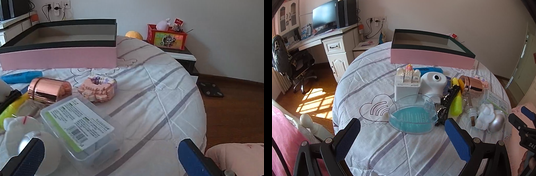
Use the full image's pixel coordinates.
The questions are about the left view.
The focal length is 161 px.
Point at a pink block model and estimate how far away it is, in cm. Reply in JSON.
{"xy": [99, 89], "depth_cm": 22.8}
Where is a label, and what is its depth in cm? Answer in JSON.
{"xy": [79, 125], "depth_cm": 15.7}
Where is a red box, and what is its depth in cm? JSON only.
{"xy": [166, 39], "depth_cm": 125.2}
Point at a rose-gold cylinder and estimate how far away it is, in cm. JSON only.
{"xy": [49, 90], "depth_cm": 20.1}
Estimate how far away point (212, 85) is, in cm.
155.5
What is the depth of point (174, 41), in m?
1.253
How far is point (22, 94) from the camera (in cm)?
21.2
